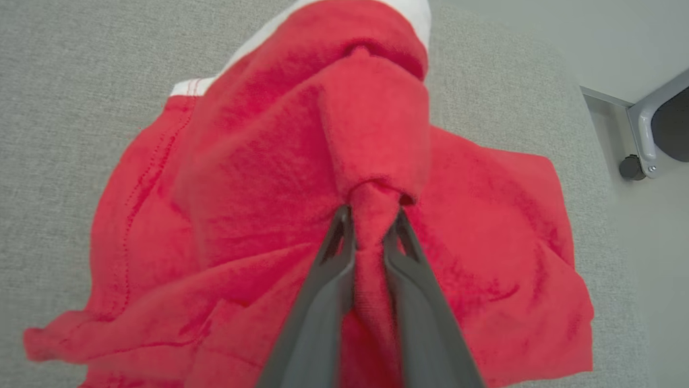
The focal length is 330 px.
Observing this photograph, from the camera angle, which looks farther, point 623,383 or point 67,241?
point 623,383

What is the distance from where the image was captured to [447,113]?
284 millimetres

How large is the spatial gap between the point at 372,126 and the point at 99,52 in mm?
236

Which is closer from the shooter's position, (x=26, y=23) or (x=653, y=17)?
(x=26, y=23)

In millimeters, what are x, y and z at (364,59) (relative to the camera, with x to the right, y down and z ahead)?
(6, -38, 92)

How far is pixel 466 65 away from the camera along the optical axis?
31.5cm

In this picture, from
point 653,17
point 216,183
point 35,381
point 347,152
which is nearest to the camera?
point 347,152

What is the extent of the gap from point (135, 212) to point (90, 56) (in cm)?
15.0

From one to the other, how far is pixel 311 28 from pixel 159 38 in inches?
7.95

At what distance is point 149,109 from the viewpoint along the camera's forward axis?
0.716ft

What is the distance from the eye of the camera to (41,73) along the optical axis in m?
0.212

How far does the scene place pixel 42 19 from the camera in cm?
22.7

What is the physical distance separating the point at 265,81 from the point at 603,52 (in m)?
0.888

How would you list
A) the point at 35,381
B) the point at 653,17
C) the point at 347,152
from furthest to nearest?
the point at 653,17 → the point at 35,381 → the point at 347,152

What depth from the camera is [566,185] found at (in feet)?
0.934

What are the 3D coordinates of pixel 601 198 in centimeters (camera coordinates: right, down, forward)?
(23.3, 0.4, 29.1)

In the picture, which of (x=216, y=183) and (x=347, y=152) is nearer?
(x=347, y=152)

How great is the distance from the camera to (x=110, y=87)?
219 mm

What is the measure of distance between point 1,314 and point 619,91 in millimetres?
1100

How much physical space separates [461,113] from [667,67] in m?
0.778

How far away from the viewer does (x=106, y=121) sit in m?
0.210

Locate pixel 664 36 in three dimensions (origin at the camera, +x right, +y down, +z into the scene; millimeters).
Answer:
(670, -329, 640)

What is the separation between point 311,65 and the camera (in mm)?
100
